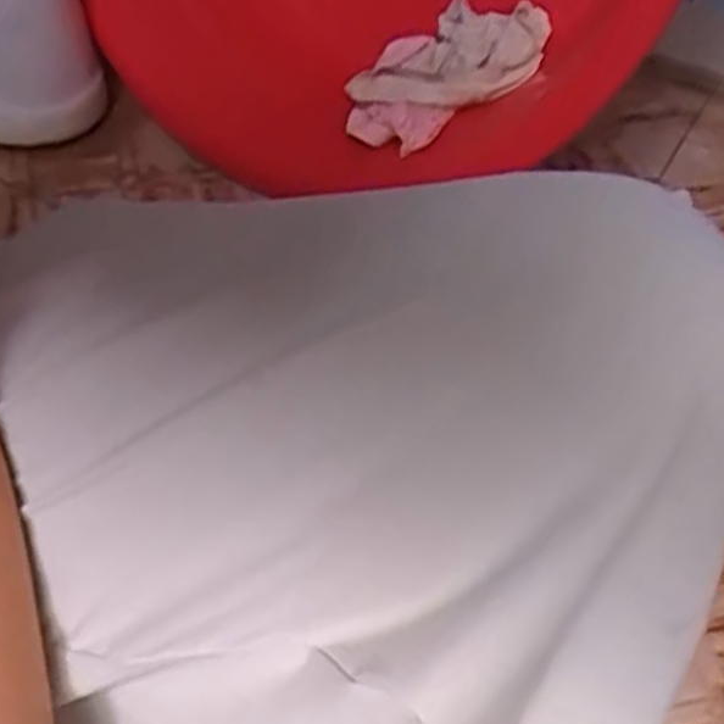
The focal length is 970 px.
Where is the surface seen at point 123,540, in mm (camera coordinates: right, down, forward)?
(-74, 56, 298)

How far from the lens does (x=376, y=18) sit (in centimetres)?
101.7

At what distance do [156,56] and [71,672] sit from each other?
0.833 meters

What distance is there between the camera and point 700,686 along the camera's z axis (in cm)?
64.4

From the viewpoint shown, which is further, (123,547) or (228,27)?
(228,27)

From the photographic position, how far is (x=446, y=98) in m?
0.920

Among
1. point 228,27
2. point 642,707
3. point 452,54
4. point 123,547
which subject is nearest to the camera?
point 642,707

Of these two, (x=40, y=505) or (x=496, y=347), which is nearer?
(x=496, y=347)

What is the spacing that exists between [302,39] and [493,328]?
0.900 m

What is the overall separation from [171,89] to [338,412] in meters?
0.831

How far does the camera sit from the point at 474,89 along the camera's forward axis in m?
0.924

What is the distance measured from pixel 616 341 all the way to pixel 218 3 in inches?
37.33

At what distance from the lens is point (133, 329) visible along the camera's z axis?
0.302 m

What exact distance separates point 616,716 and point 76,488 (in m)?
0.176

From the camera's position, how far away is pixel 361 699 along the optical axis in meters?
0.256

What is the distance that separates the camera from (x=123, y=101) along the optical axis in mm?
1005

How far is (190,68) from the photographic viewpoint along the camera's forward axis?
1027 millimetres

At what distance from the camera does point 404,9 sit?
0.998m

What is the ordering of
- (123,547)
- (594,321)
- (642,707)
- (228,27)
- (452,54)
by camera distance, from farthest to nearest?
(228,27) → (452,54) → (123,547) → (642,707) → (594,321)

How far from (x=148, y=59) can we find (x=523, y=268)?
854mm

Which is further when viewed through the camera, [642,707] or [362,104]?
[362,104]

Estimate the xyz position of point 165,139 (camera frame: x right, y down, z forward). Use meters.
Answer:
(-0.205, -0.232, 1.006)

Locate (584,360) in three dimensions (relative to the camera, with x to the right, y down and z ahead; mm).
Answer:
(56, 0, 244)
